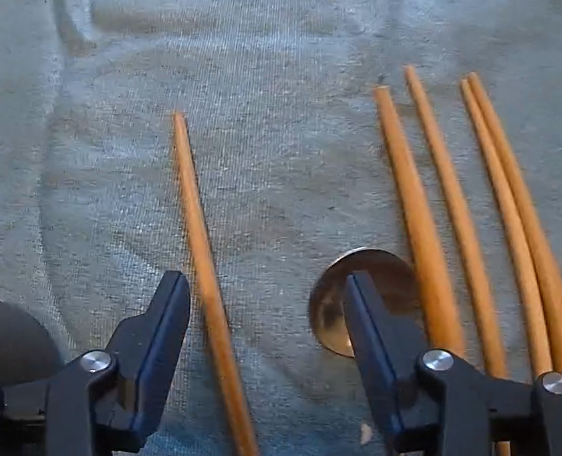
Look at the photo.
**If you measured from the camera, would the surface at (380,54) or the surface at (135,401) be closer?**
The surface at (135,401).

**Checking: how far is the surface at (293,303) from my camera right now (m)?**
0.150 m.

**The surface at (280,136) or the surface at (144,359), farther from camera?**
The surface at (280,136).

